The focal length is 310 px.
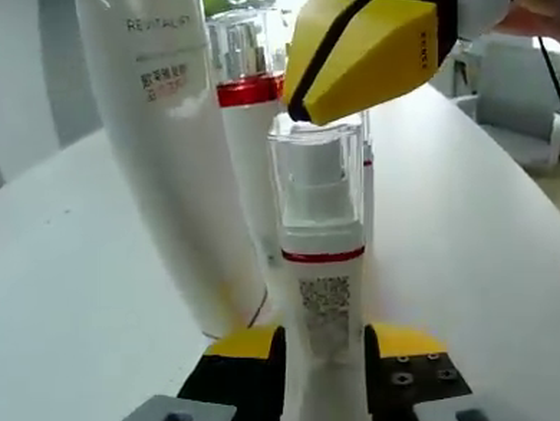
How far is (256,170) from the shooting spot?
0.528ft

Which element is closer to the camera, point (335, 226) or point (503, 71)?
point (335, 226)

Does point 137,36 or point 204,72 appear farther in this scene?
point 204,72

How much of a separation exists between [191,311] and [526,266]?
20.8cm

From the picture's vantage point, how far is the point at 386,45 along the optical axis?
68mm

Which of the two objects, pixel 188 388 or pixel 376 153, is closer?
pixel 188 388

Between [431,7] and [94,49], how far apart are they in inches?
3.71

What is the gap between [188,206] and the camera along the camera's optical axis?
96 mm

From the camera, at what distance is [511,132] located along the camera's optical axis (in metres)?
1.25

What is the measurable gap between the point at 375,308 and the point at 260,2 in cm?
89.5

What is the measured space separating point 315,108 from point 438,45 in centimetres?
4.8

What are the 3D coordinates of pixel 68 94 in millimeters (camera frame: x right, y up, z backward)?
(-2084, 1036, -2250)

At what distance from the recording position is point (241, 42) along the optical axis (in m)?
0.14

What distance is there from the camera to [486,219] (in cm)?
21.0

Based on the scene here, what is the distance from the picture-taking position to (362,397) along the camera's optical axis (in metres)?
0.12

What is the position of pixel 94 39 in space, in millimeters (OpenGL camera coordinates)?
(-52, 43, -61)

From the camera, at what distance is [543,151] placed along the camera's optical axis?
1016 millimetres

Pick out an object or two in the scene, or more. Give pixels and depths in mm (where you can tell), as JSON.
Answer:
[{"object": "white table", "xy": [19, 299]}, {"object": "small pump bottle", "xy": [320, 257], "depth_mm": 98}, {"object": "tall white tube", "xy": [164, 111], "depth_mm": 82}, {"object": "red-banded clear-capped bottle", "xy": [249, 76]}]
